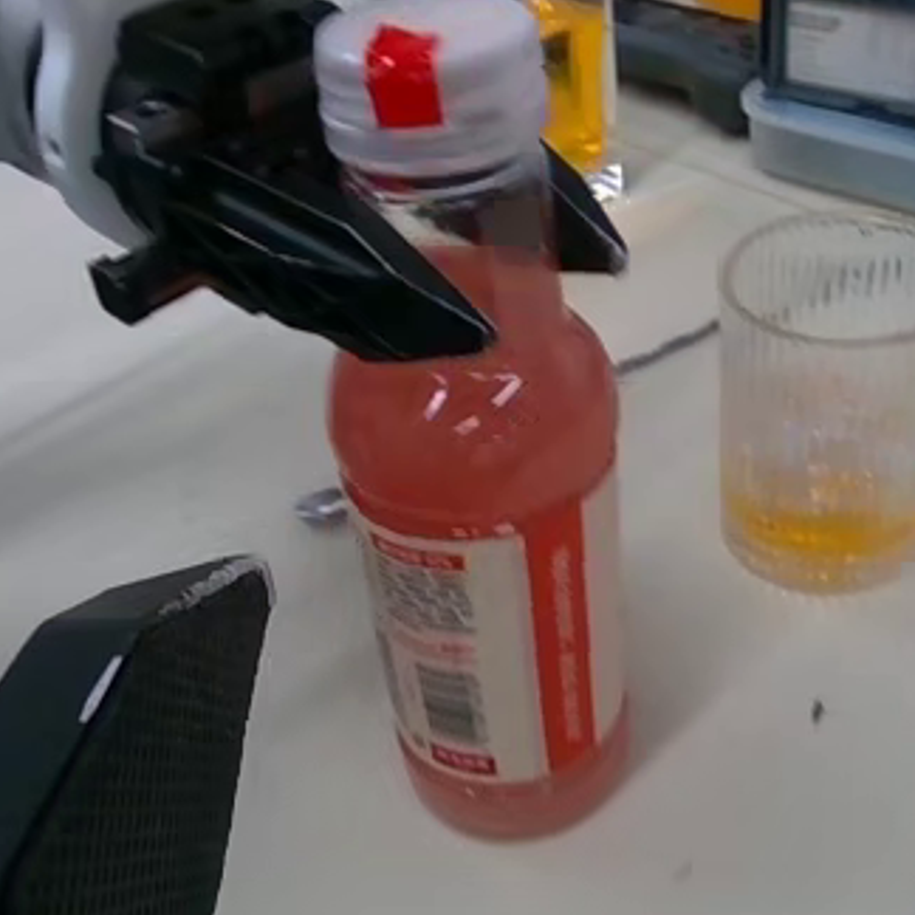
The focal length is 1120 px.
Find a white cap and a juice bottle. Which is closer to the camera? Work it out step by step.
White cap: at (430, 77), depth ~ 17.1 cm
Juice bottle: at (473, 458), depth ~ 21.3 cm
Comparison: 17.1 < 21.3
Closer: white cap
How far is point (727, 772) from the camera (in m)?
0.297
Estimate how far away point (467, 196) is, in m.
0.186
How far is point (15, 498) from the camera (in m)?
0.404
